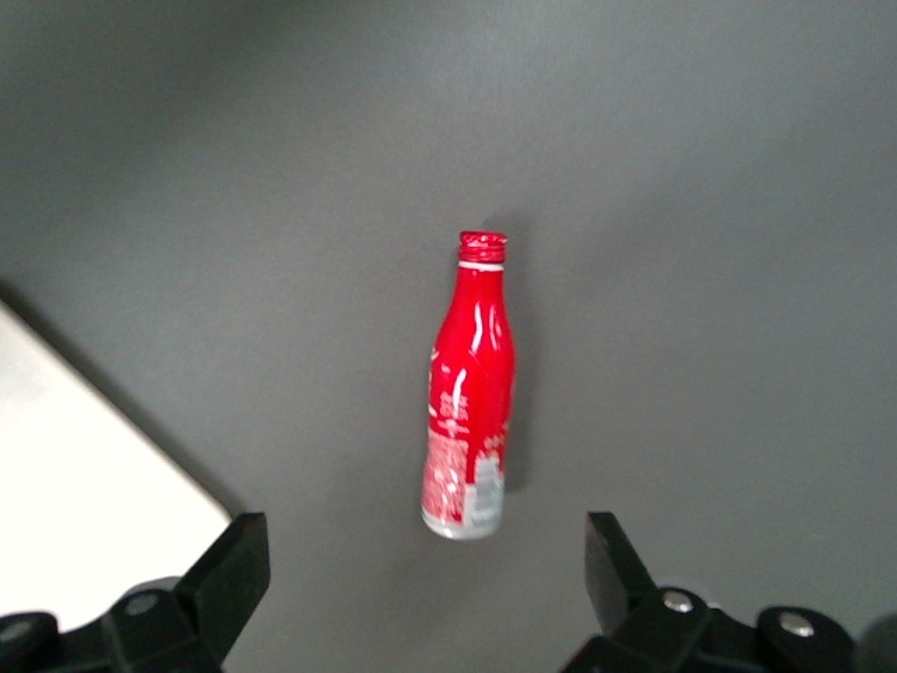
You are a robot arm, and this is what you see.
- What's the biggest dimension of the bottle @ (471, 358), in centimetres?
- ~17.6 cm
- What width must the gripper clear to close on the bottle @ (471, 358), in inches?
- ~1.8 in
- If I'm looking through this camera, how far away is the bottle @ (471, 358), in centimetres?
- ~29.3 cm
